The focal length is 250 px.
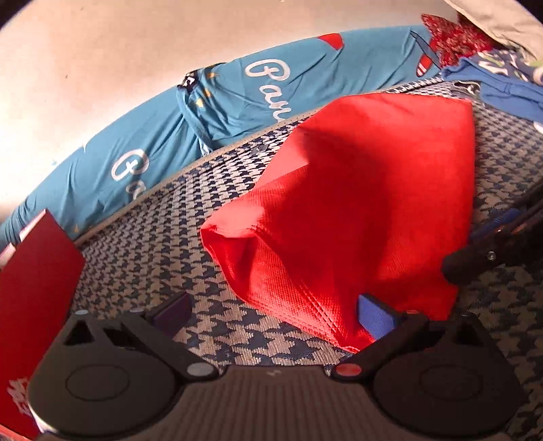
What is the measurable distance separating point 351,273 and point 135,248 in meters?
0.293

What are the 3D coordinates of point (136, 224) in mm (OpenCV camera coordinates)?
(-223, -20, 371)

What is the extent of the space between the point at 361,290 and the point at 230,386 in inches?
4.37

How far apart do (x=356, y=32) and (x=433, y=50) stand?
24.7cm

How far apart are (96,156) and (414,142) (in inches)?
20.92

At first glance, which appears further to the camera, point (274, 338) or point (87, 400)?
point (274, 338)

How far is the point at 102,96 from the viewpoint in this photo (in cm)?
39.4

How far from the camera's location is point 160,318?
9.8 centimetres

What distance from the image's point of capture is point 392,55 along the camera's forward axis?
44.1 centimetres

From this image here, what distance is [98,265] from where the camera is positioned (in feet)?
1.065

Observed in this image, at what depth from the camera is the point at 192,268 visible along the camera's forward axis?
0.247 meters

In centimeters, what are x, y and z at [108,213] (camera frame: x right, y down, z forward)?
(-32.5, -4.6, 42.3)

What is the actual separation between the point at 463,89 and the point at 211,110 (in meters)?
0.503

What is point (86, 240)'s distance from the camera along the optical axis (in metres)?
0.415

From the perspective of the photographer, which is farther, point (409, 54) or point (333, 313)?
point (409, 54)

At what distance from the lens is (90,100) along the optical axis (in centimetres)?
38.7

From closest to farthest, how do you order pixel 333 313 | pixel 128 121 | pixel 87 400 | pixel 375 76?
pixel 87 400
pixel 333 313
pixel 128 121
pixel 375 76

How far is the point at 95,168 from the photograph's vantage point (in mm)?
395

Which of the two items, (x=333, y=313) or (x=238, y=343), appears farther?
(x=238, y=343)

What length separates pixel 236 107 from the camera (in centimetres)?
42.2

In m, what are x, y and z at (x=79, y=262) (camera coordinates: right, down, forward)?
(-0.329, 0.045, 0.335)

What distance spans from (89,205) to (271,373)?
1.697 ft

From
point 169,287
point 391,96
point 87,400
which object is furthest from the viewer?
point 391,96
